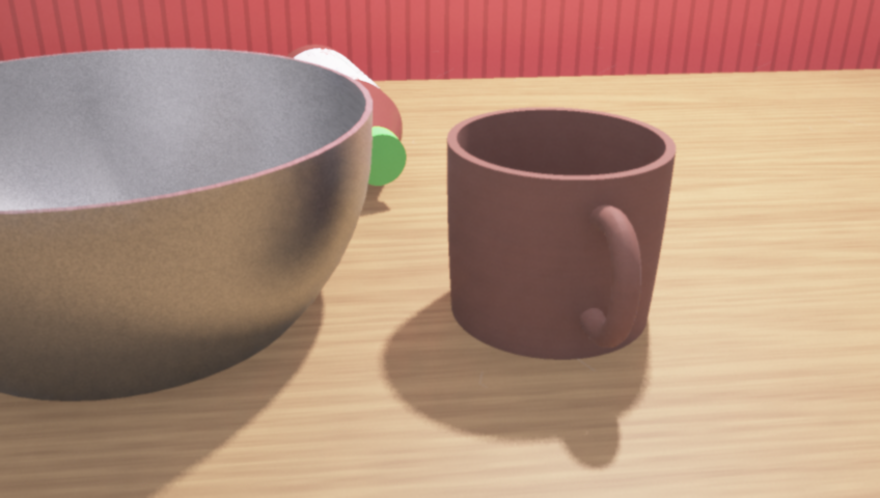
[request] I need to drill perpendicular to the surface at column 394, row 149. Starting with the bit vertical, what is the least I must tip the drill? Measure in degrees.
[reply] 90°
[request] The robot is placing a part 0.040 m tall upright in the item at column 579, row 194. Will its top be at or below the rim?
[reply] yes
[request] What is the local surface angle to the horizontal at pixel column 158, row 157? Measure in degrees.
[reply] 68°
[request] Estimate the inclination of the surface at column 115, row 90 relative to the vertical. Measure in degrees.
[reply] 5°
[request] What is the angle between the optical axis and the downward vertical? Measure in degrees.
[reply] 64°
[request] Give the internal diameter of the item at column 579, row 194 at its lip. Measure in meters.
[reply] 0.085 m
